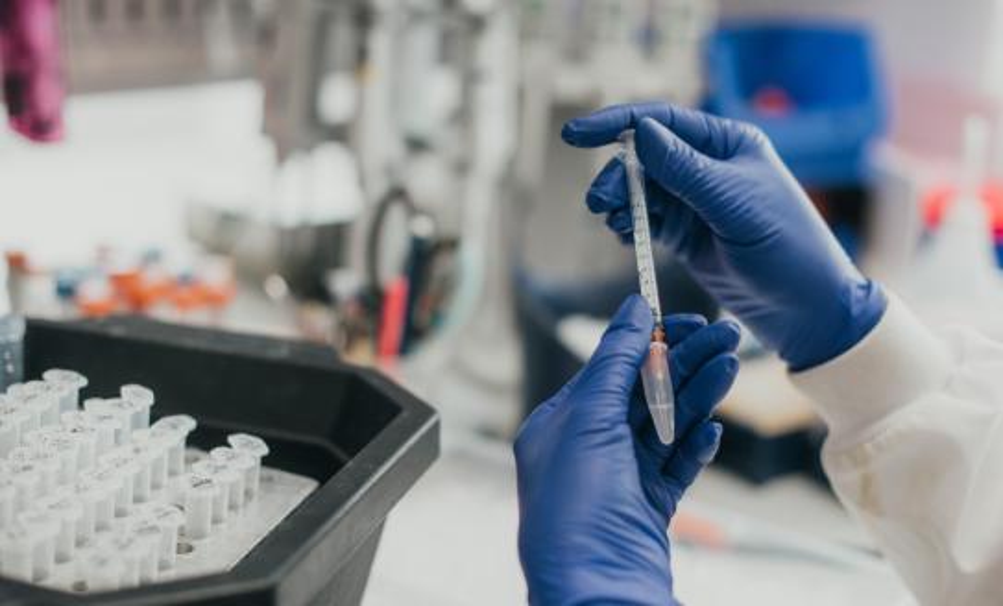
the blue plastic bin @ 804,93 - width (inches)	7.2
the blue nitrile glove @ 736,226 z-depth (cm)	83.1
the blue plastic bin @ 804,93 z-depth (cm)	175.8
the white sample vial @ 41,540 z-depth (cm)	62.5
